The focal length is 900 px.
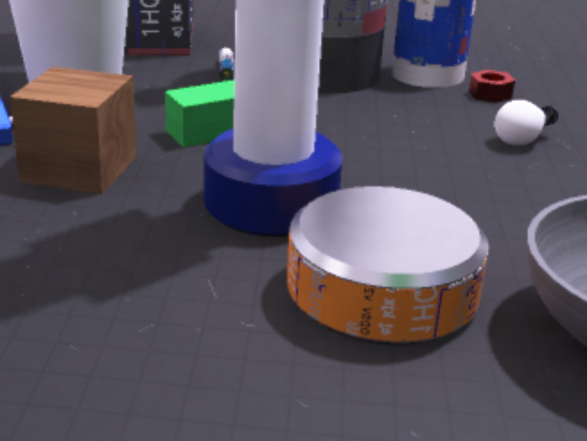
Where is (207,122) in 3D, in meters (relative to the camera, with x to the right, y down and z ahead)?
(-0.052, -0.060, 0.546)

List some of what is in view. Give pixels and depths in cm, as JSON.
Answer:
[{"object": "bottle", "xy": [437, 2], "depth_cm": 62.4}]

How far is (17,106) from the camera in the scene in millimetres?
473

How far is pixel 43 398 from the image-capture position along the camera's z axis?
1.108ft

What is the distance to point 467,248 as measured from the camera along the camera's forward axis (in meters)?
0.39

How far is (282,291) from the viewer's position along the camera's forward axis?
413 millimetres

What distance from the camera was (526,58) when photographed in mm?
717

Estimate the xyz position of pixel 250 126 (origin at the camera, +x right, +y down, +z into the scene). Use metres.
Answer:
(-0.021, -0.046, 0.443)

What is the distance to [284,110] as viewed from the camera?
0.44 meters

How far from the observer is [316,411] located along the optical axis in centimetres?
34.2

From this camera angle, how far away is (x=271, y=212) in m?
0.45
